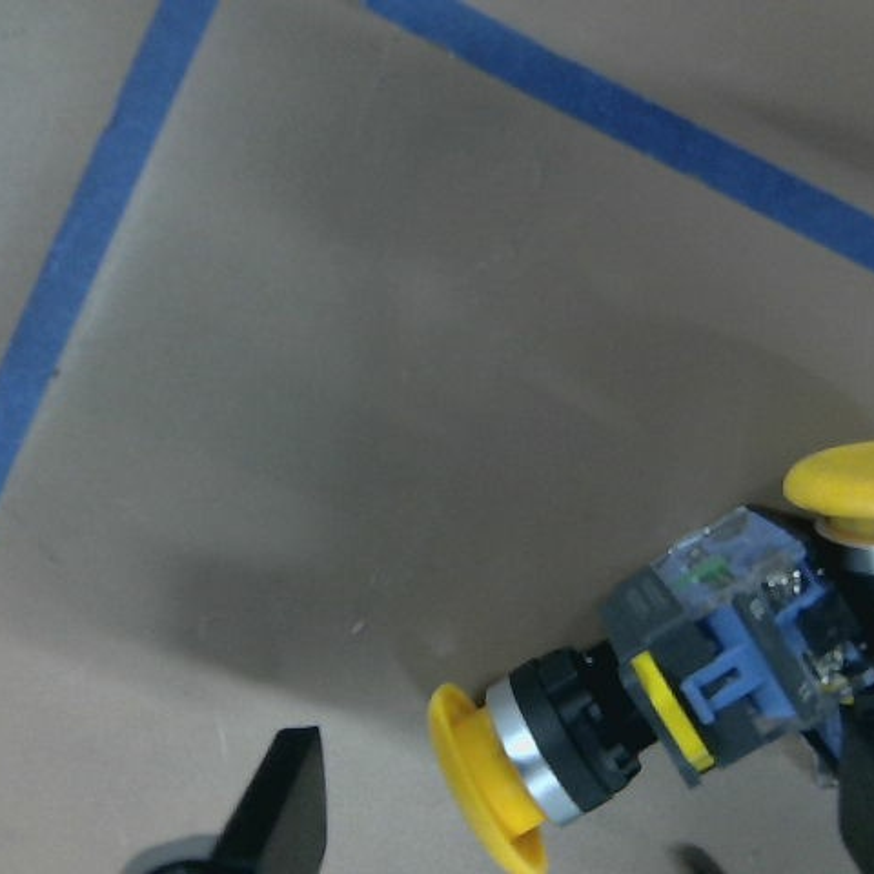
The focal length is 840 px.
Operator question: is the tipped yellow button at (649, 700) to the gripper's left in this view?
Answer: nope
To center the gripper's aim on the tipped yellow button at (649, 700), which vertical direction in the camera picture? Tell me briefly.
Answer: Up, in its own frame.
